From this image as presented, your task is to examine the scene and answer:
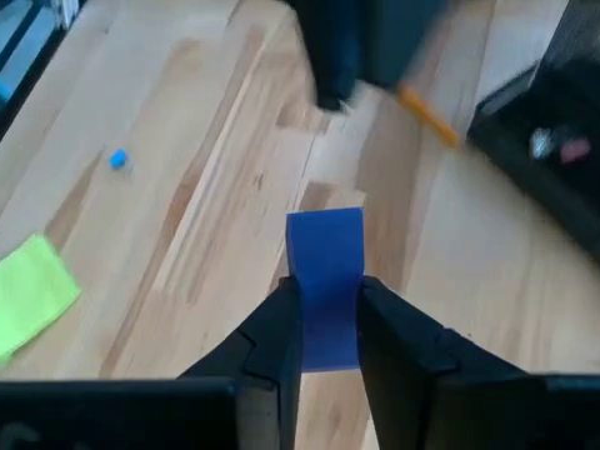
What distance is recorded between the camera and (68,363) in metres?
0.294

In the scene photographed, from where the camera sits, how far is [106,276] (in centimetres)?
31.2

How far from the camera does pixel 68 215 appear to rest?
1.120 feet

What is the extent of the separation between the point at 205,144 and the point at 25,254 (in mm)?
176

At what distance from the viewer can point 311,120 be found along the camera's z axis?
32.3 centimetres

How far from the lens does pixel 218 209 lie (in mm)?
313

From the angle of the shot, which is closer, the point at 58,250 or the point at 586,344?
the point at 586,344

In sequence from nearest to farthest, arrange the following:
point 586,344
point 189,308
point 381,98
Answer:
point 586,344 → point 189,308 → point 381,98

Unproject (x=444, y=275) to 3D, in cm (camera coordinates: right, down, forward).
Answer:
(9.2, 3.2, 26.1)

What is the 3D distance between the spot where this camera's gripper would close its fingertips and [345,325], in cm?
0.9

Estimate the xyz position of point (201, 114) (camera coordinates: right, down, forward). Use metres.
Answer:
(-0.085, -0.095, 0.349)

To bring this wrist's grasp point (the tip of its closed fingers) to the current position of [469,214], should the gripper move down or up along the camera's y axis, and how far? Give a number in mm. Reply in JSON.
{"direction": "up", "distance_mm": 26}

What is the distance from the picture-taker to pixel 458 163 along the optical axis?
28.5 centimetres

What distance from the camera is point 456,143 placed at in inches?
11.42

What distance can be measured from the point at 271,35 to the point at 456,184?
0.211m

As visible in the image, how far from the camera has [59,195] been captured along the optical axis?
0.351 metres

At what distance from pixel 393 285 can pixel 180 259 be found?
0.156 metres

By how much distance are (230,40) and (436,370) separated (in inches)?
14.72

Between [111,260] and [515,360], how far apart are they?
28.9 cm

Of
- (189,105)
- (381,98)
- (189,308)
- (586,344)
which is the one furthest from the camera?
(189,105)

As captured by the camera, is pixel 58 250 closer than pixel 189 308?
No

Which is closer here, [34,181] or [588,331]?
[588,331]

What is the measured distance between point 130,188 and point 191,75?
0.117 meters

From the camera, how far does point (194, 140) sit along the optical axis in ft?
1.118

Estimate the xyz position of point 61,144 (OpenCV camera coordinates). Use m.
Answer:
(-0.221, -0.075, 0.371)

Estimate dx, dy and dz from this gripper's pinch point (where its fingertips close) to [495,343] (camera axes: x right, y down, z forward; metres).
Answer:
(0.107, 0.051, 0.132)

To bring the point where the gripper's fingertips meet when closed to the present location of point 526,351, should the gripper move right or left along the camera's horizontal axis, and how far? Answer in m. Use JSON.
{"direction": "right", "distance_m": 0.123}
